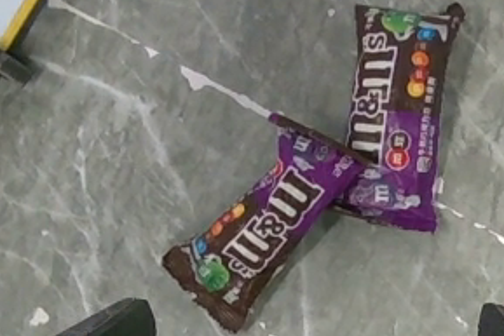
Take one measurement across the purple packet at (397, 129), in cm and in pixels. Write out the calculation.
True size: about 11.4 cm
Edge pixels: (387, 225), (410, 12)
Apparent size = sqrt((410 - 387)^2 + (225 - 12)^2) = 214 px
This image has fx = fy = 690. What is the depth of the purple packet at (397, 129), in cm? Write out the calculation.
Distance = focal length * true size / apparent size = 690 * 11.4 / 214 = 36.8 cm
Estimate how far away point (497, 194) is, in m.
0.364
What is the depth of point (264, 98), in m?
0.404
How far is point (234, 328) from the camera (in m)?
0.384
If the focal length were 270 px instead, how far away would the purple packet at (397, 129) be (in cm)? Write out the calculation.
Distance = focal length * true size / apparent size = 270 * 11.4 / 214 = 14.4 cm
